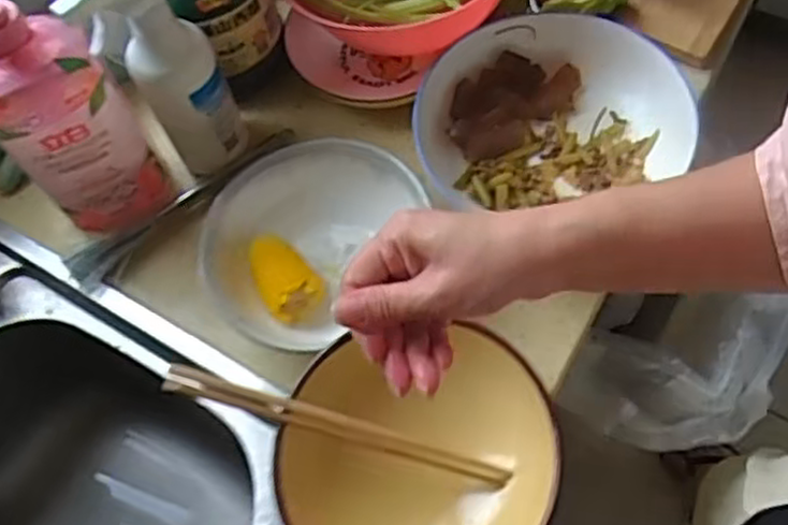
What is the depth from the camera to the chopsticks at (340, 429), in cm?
51.6
